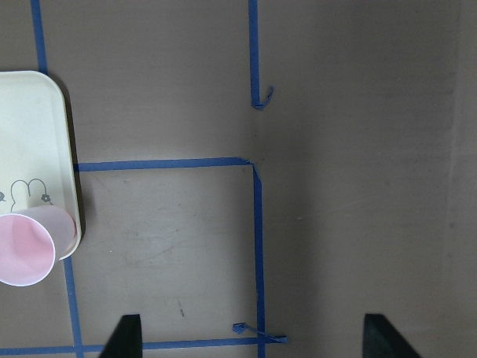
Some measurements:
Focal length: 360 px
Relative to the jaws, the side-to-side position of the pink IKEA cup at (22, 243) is 25 centimeters left.
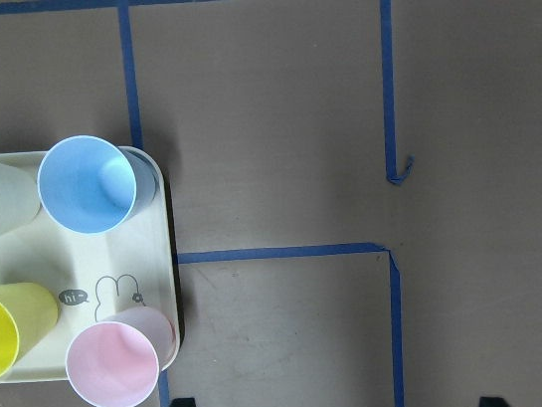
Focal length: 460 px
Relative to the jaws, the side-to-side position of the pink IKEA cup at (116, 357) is 20 centimeters left.
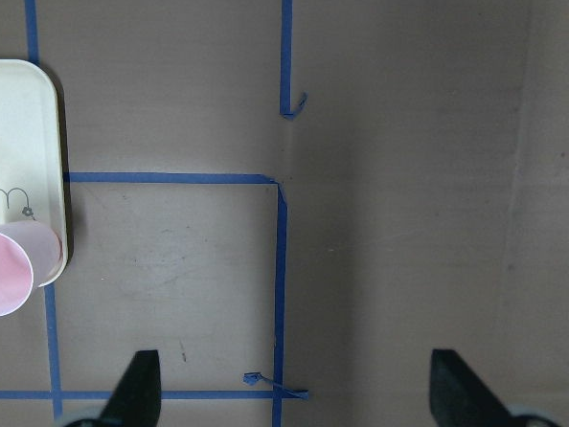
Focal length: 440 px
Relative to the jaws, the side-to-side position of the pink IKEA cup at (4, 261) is 27 centimeters left.
